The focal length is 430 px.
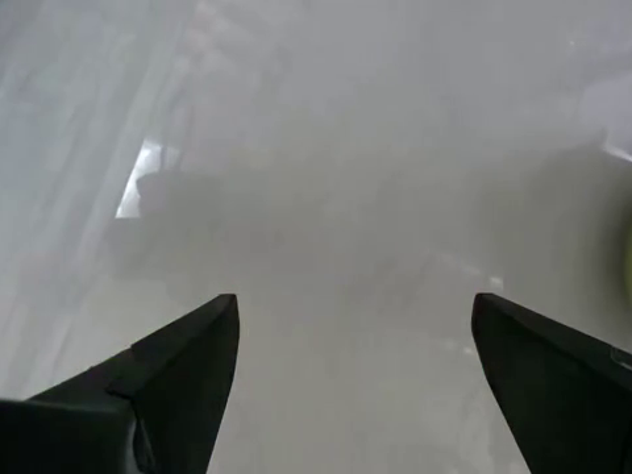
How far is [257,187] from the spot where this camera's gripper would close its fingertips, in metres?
0.163

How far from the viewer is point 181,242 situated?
9.69 inches

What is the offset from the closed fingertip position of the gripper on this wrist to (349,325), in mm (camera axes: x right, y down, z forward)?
(11, 38, 169)

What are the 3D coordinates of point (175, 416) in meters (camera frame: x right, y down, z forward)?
(-0.023, 0.030, 0.071)

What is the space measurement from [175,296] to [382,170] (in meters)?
0.151

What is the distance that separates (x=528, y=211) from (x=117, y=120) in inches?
11.02

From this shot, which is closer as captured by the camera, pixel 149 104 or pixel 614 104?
pixel 149 104

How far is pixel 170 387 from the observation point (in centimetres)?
6.8

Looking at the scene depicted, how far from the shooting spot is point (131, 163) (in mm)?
236

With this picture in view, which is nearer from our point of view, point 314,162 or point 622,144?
point 314,162

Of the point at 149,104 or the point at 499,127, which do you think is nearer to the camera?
the point at 149,104

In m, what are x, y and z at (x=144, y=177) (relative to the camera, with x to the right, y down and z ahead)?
(-0.096, -0.033, 0.238)

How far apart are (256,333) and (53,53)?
190 millimetres

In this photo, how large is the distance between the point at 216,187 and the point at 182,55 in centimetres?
7.6

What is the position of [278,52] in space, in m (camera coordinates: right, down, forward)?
(-0.023, -0.111, 0.255)

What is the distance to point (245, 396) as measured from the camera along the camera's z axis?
10.26 inches

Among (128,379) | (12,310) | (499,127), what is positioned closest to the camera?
(128,379)

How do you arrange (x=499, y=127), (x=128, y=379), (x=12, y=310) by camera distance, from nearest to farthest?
(x=128, y=379), (x=12, y=310), (x=499, y=127)

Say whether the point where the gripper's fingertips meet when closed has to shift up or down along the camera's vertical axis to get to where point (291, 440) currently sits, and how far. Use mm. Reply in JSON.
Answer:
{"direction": "down", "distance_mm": 110}

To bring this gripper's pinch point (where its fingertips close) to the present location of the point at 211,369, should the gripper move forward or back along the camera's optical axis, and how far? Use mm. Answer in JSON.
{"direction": "back", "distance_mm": 24}

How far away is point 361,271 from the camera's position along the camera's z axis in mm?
279

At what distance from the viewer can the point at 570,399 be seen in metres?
0.071

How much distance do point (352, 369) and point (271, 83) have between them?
187 mm

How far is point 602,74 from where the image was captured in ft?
1.051

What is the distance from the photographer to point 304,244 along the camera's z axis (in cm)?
26.7

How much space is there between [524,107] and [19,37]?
31.6cm

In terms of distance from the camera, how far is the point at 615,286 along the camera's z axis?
1.106ft
